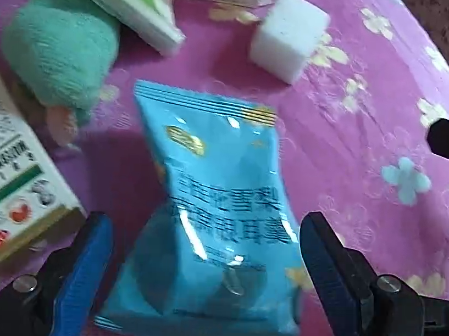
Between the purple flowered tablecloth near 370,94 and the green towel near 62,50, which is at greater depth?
the purple flowered tablecloth
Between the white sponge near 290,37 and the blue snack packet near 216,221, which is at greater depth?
the white sponge
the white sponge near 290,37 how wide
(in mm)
38 mm
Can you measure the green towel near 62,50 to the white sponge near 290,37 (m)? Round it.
0.13 m
